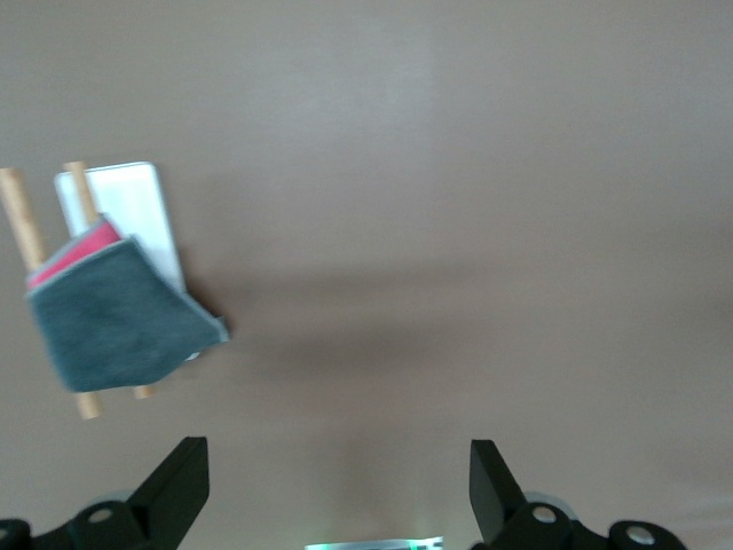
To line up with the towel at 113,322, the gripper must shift left.
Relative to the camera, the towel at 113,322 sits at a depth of 426 millimeters.
